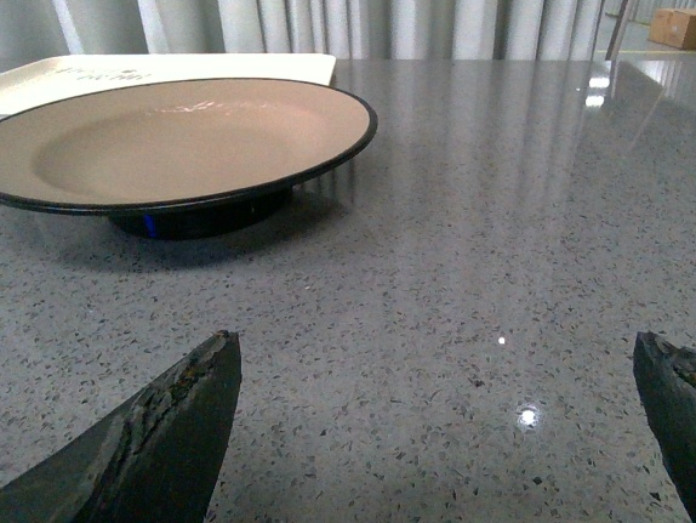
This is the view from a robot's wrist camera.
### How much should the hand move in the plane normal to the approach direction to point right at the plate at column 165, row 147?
Left by 0.16m / down by 0.04m

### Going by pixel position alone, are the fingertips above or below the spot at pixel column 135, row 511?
Above

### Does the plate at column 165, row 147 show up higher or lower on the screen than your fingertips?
Higher

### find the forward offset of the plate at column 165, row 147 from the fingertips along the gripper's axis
0.24m

